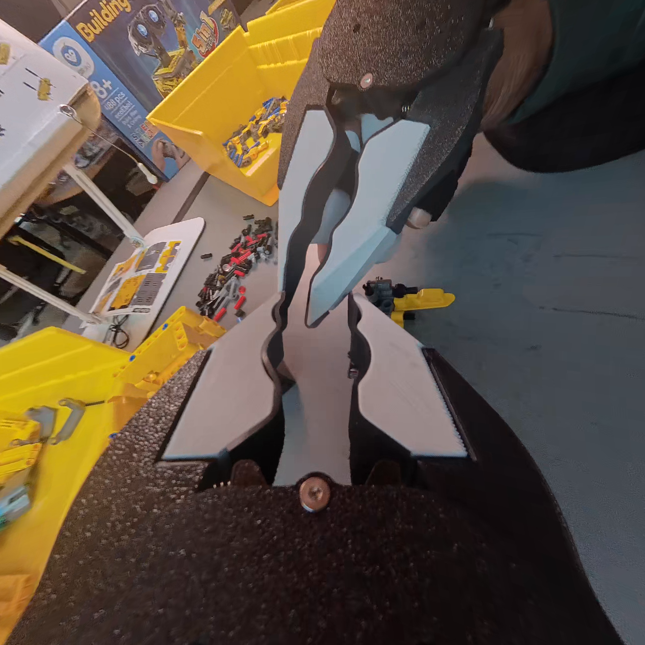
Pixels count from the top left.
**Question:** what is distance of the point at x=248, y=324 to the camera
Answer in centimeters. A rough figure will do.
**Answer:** Approximately 11cm.

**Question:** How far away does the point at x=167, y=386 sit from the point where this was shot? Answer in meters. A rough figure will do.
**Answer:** 0.08m or so.

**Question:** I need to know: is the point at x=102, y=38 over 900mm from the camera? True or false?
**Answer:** false

